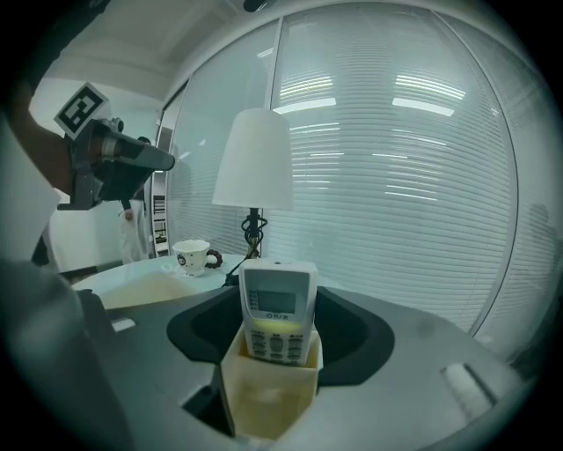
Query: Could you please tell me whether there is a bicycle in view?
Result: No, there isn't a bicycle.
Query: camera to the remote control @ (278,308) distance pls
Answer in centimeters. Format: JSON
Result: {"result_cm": 7.8}
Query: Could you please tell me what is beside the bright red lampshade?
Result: The lampshade is actually white, and a cup is near the lamp.
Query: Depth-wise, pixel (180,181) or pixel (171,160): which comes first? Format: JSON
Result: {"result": "pixel (171,160)"}
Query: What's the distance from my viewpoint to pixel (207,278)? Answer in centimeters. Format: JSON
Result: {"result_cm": 32.7}
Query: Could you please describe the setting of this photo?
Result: It is an indoor room with large glass panels that have horizontal blinds.
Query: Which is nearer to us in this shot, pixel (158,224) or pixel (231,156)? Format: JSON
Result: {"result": "pixel (231,156)"}
